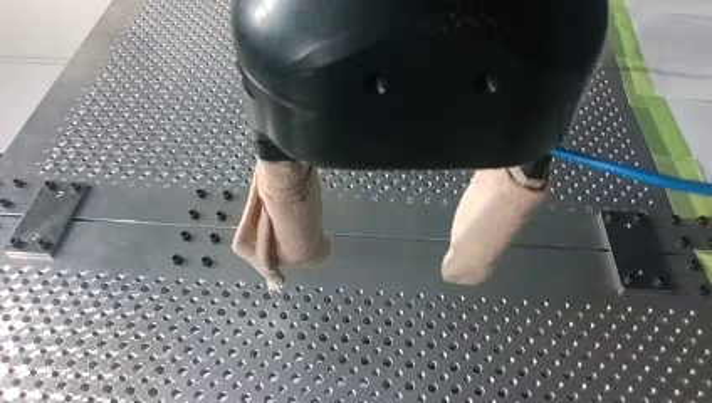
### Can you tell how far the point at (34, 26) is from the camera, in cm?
That's 123.8 cm.

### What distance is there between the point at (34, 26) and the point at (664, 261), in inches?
roughly 55.5 in

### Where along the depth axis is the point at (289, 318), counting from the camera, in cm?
Estimated at 49.3 cm.

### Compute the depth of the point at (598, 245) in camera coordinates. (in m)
0.550 m.

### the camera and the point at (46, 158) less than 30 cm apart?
nope

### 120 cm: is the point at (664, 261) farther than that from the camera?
nope

